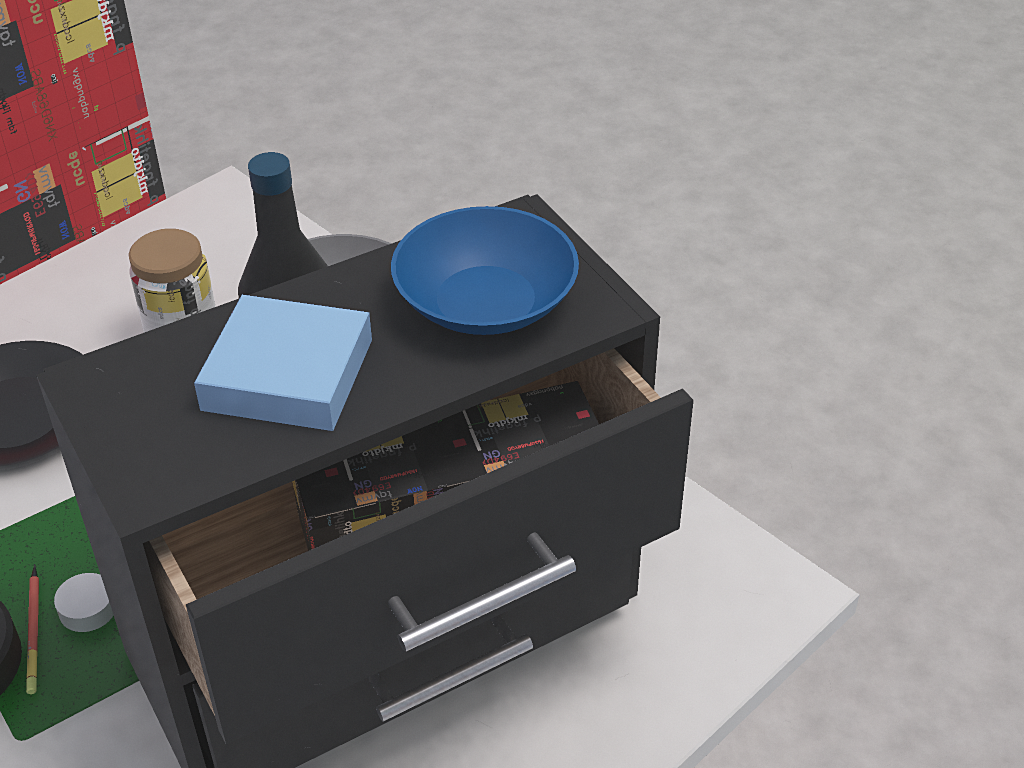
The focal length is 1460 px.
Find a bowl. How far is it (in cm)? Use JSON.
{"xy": [484, 269], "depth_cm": 98.0}
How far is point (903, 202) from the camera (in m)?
2.861
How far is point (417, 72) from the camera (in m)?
3.215
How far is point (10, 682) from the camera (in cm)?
109.1
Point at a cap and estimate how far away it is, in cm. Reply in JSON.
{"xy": [83, 603], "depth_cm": 112.8}
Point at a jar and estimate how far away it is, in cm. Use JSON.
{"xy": [169, 277], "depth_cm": 127.0}
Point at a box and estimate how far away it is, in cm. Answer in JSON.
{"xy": [284, 362], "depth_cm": 88.5}
